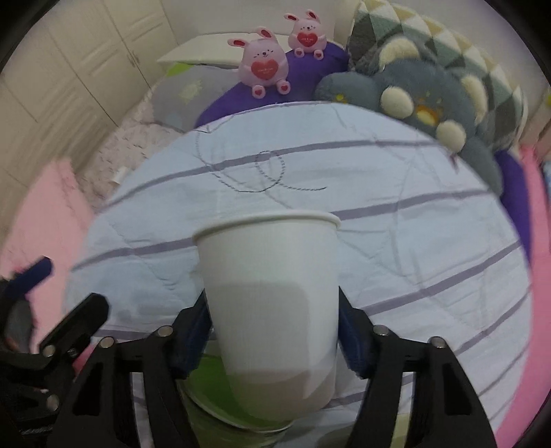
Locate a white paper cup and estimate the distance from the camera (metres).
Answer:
(272,289), 0.076 metres

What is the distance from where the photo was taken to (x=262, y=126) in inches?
6.91

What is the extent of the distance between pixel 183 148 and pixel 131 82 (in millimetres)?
1626

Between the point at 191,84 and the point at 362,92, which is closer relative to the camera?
the point at 362,92

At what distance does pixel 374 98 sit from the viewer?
1.445 ft

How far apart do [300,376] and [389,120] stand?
8.94 inches

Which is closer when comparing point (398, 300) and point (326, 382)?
point (326, 382)

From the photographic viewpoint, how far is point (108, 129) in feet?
3.575

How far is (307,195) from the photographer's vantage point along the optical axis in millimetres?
149

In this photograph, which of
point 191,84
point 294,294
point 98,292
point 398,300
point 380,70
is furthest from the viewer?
point 191,84

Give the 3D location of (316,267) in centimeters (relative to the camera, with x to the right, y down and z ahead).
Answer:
(1.7, 1.2, 8.1)

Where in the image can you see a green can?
(214, 407)

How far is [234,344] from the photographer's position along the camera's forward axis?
7.9 centimetres

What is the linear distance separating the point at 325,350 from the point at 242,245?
57 mm

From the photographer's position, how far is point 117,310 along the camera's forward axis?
13.6 centimetres

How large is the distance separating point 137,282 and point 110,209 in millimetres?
92

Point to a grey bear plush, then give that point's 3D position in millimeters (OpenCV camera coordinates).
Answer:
[424,90], at (403, -386, 350)

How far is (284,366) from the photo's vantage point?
2.90 inches

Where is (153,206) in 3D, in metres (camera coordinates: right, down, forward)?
(-0.101, -0.025, 0.162)

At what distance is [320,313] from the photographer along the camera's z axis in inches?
3.15
